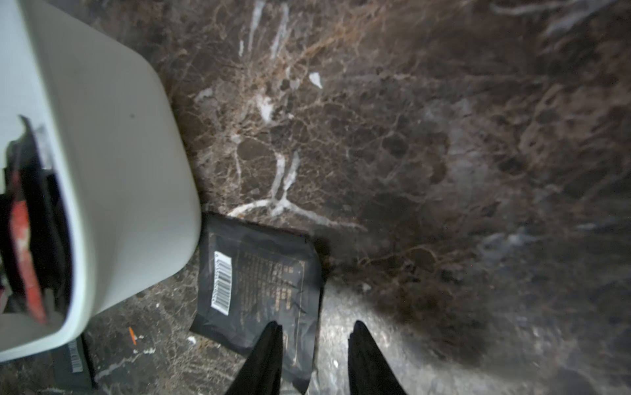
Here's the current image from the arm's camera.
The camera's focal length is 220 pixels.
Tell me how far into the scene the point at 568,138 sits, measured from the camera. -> about 2.9 inches
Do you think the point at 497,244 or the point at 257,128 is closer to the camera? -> the point at 497,244
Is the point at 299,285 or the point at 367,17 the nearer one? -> the point at 367,17
